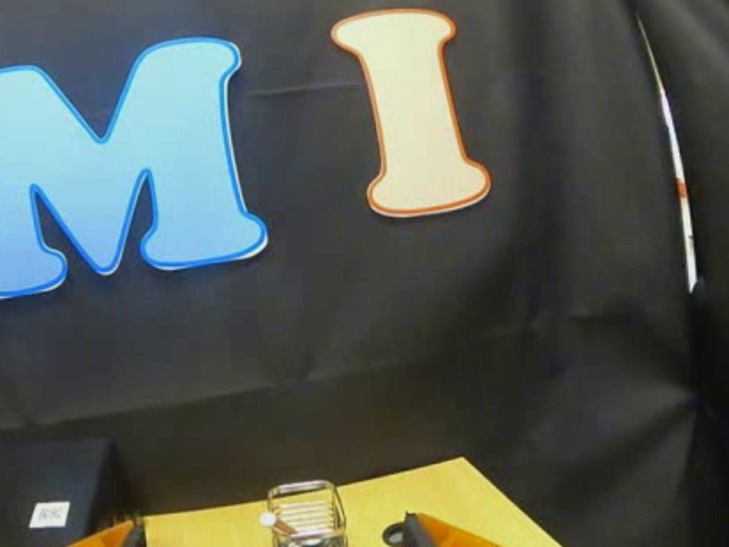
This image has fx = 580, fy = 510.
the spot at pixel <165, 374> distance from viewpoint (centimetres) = 62.5
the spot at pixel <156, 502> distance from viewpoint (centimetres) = 63.3
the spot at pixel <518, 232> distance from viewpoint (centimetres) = 75.7
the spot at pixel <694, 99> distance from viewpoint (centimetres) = 69.7
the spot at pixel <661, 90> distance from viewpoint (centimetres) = 75.7
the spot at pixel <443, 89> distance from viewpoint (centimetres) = 70.4
